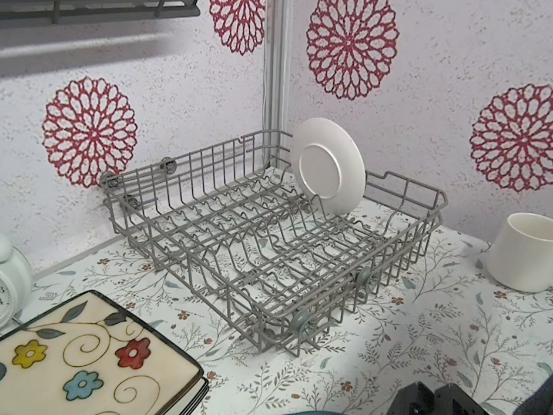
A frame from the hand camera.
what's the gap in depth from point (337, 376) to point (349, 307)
10.8cm
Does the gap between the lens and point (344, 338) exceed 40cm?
yes
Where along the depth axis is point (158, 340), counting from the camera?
42.7cm
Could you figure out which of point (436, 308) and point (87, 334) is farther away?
point (436, 308)
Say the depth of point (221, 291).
58.8cm
